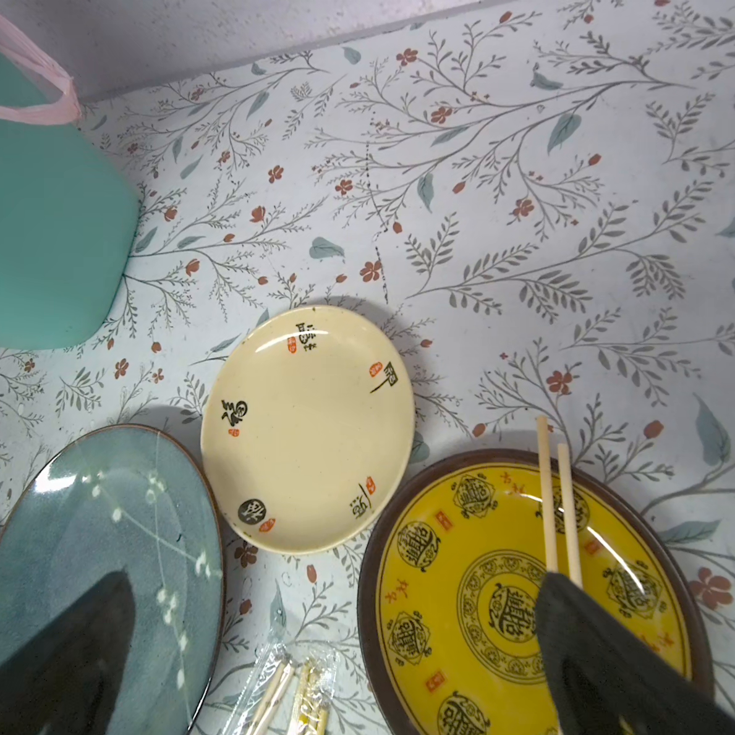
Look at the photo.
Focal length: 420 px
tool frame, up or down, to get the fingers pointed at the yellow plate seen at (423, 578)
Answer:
Down.
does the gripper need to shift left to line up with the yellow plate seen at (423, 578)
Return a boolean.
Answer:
False
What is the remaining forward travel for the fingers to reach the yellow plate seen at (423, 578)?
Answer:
About 0.093m.
